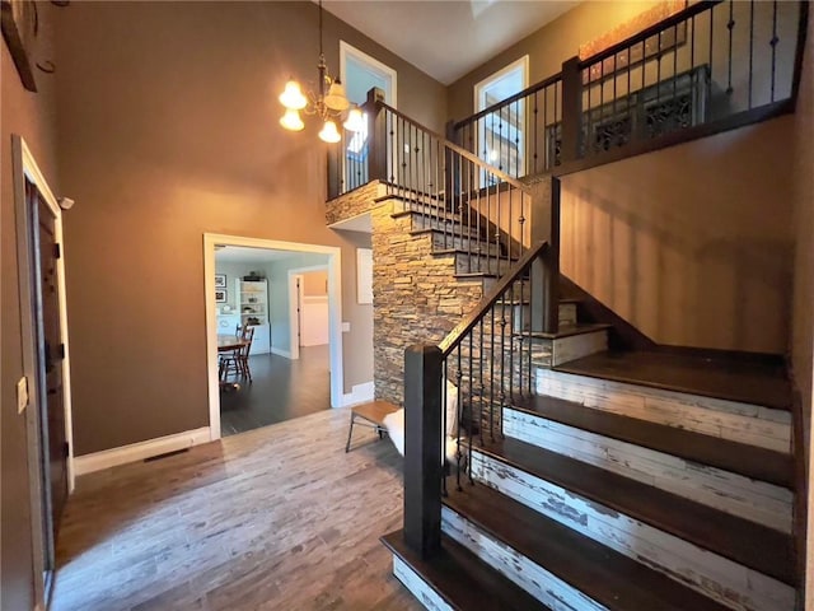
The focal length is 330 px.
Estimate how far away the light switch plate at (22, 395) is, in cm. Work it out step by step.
Opposite edges: (21, 377), (23, 412)
True size ≈ 14.3 cm
Size in pixels = √((23 - 21)² + (412 - 377)²) = 35 px
Depth = focal length × true size / size in pixels = 330 × 14.3 / 35 = 134.8 cm
